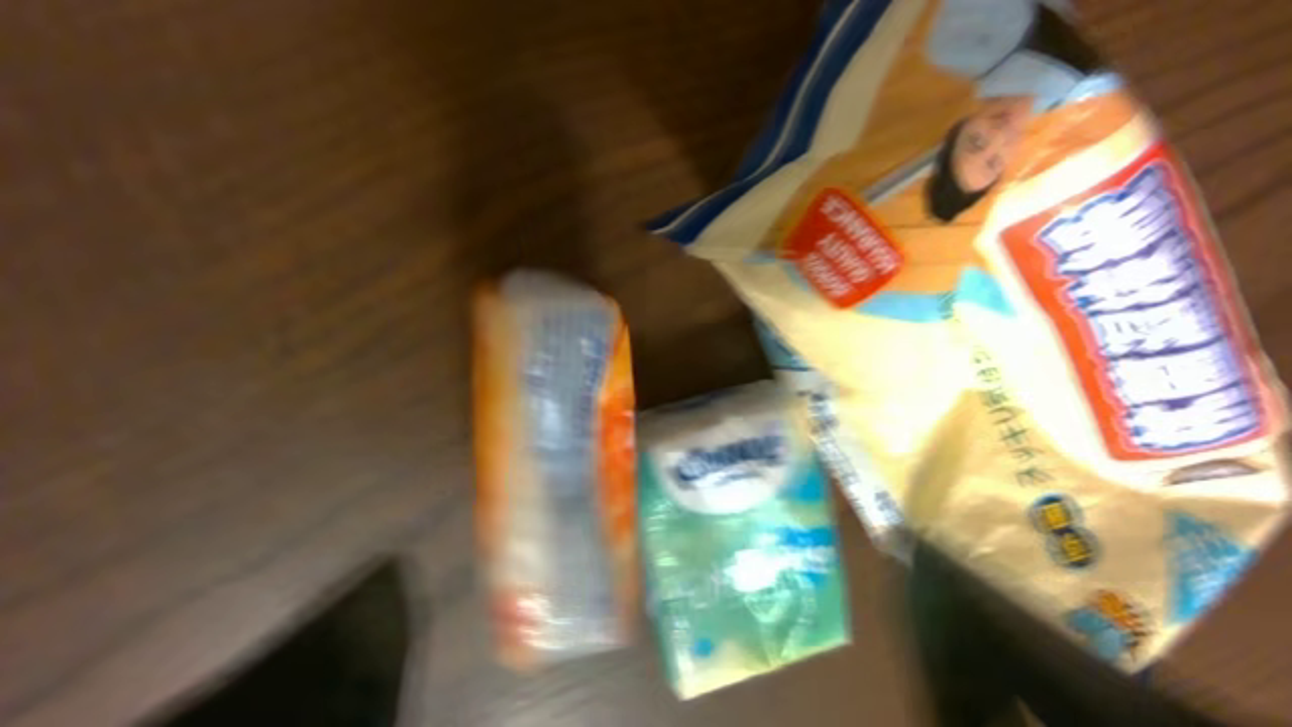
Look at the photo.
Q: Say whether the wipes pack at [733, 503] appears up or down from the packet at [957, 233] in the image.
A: down
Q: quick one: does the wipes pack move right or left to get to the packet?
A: right
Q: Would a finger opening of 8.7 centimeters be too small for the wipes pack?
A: no
